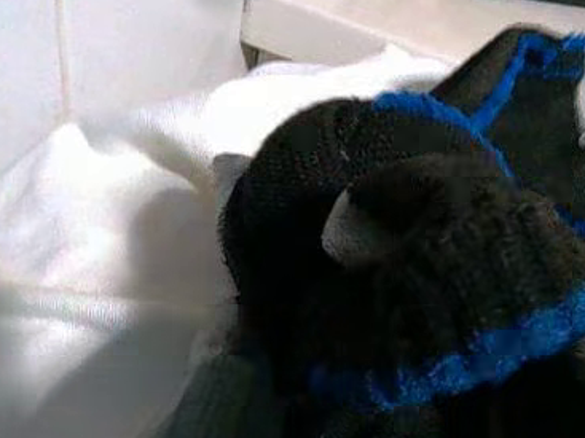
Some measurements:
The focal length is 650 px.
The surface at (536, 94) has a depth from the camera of 124 mm.
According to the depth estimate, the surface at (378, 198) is 74 mm from the camera.
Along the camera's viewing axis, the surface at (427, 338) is 62 mm out.
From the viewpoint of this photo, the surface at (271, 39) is 397 mm away.
